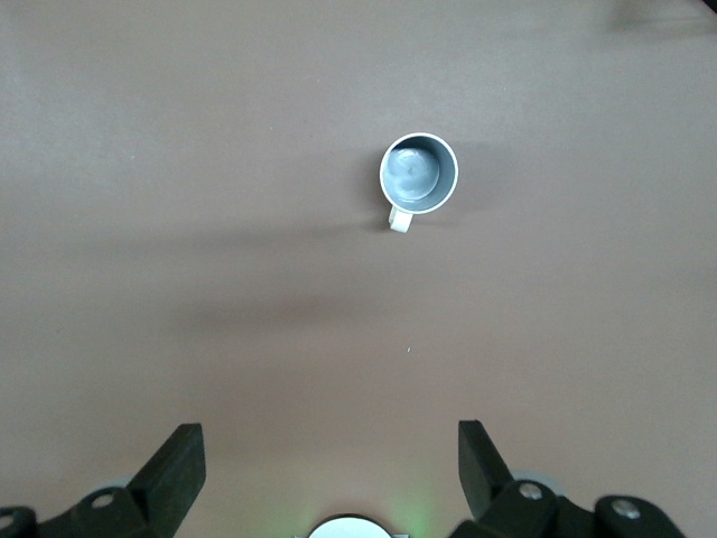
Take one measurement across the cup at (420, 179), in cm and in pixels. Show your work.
True size ≈ 9.7 cm
Edge pixels: (382, 188), (457, 172)
Size in the image = √((457 − 382)² + (188 − 172)²) = 77 px
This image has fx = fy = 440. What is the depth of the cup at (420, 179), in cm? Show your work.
Distance = focal length × true size / size in the image = 440 × 9.7 / 77 = 55.4 cm
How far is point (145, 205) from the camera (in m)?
0.568
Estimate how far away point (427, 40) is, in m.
0.506
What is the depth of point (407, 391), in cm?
62.5
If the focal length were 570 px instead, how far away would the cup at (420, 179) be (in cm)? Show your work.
Distance = focal length × true size / size in the image = 570 × 9.7 / 77 = 71.8 cm
